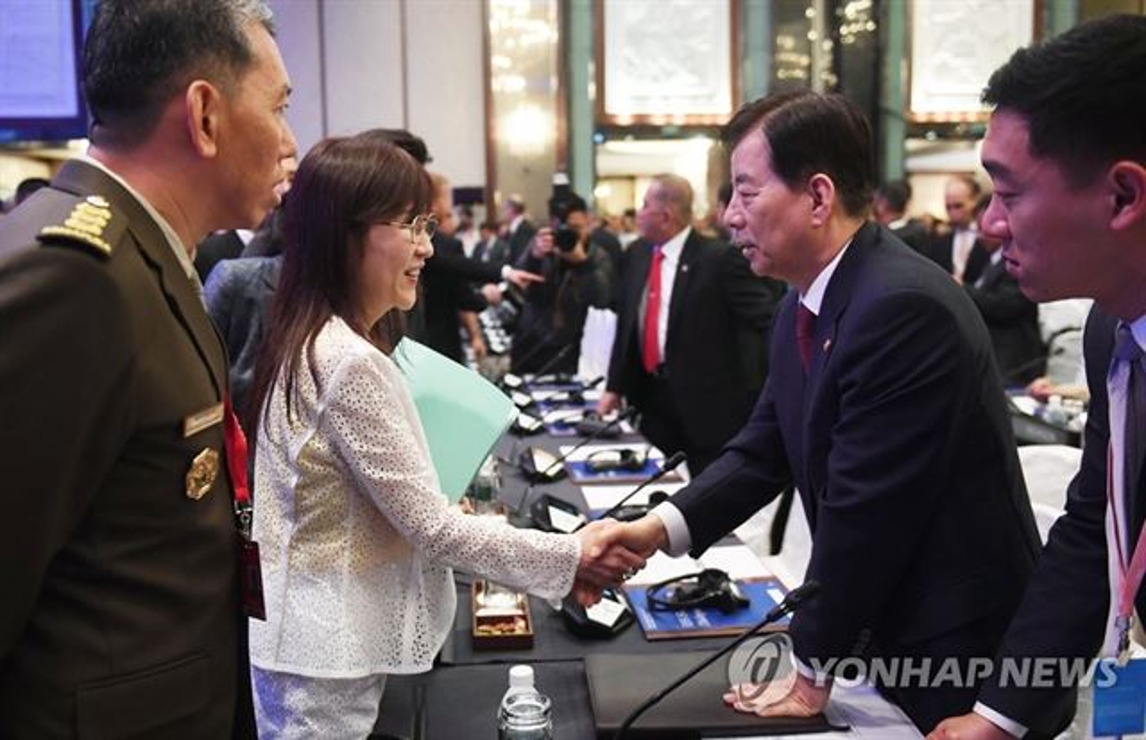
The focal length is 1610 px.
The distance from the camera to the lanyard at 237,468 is 1.66 m.
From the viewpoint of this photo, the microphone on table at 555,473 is 3.22 m away.
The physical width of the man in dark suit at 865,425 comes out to 0.48 m.
